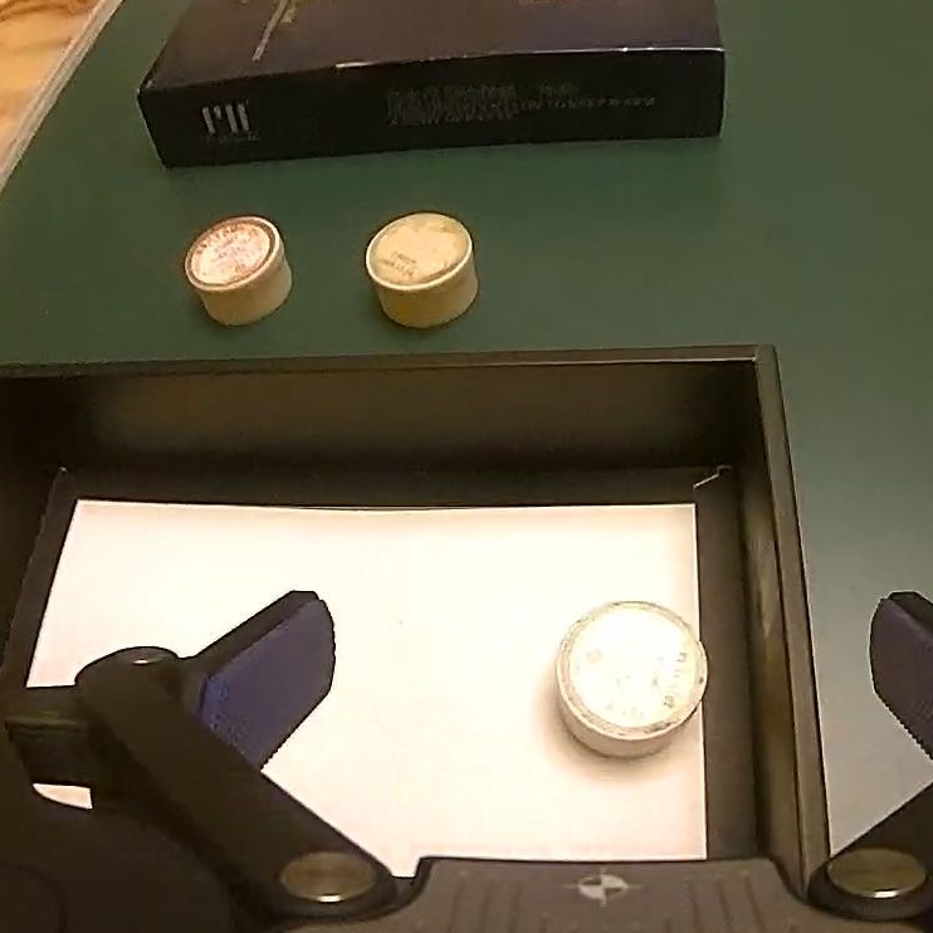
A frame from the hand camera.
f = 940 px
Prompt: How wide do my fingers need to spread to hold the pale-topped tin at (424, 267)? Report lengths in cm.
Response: 3.9

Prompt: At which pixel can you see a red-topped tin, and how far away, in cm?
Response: (237, 267), 34.4 cm

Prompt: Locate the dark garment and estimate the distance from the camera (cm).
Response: Not in view.

